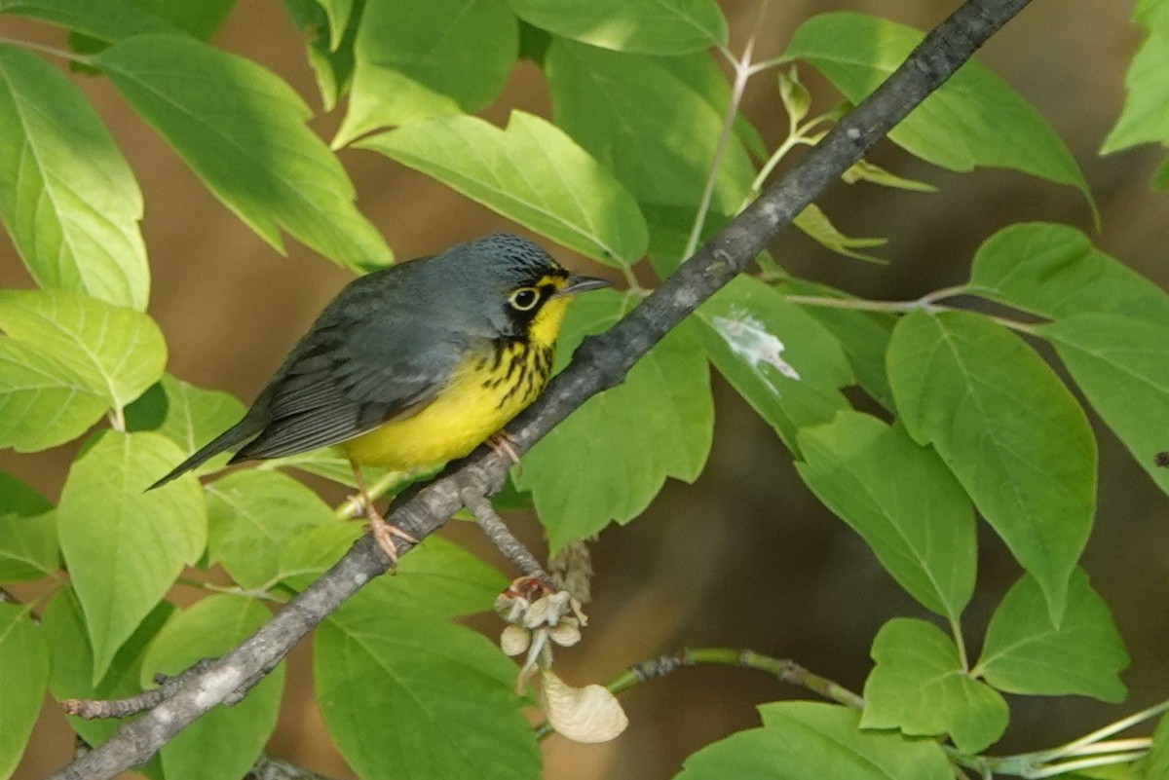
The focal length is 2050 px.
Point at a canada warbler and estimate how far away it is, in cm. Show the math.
Pixel: (413, 363)
Edges: (153, 486), (602, 279)
Size in pixels = sqrt((602 - 153)^2 + (486 - 279)^2) = 494 px
Physical size: about 13.3 cm
Distance = focal length * physical size / size in pixels = 2050 * 13.3 / 494 = 55.2 cm
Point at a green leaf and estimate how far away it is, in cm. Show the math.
Pixel: (1000, 437)
Edges: (919, 311), (1077, 556)
Size in pixels = sqrt((1077 - 919)^2 + (556 - 311)^2) = 292 px
Physical size: about 6.7 cm
Distance = focal length * physical size / size in pixels = 2050 * 6.7 / 292 = 47.0 cm
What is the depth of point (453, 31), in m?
0.500
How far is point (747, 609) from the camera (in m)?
0.736
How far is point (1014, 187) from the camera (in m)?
0.666
